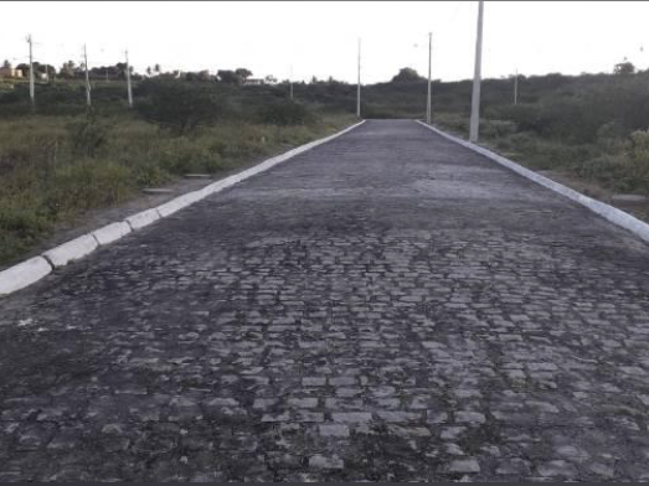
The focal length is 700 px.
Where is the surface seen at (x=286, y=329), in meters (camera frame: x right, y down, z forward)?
(-0.27, 0.61, 4.93)

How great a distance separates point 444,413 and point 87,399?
1863 mm

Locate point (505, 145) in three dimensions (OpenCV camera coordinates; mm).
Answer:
(6710, -3606, 25870)

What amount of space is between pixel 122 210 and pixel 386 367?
7.02 metres

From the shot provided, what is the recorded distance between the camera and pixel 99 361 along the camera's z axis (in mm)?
4295

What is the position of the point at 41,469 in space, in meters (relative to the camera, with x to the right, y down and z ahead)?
(-1.20, 0.96, 2.99)

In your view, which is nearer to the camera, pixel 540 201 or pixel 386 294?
pixel 386 294

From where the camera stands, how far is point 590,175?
14846mm

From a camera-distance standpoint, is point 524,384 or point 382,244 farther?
point 382,244

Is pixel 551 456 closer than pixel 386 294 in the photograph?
Yes

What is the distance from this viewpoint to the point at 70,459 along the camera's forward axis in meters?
3.07

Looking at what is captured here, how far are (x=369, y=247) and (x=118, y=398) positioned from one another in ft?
14.8

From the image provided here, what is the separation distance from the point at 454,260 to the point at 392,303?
1791mm

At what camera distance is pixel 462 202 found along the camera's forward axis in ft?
38.2

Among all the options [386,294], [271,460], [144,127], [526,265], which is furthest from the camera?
[144,127]

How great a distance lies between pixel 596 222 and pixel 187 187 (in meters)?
7.22

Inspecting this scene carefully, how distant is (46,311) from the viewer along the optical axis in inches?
215

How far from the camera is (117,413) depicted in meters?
3.54

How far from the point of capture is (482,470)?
298cm

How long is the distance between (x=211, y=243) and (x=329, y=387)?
457 cm

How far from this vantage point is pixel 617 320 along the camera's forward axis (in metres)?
5.21

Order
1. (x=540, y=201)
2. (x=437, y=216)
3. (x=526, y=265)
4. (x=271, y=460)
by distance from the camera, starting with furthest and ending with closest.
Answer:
(x=540, y=201)
(x=437, y=216)
(x=526, y=265)
(x=271, y=460)

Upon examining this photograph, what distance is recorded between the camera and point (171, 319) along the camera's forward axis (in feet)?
17.0
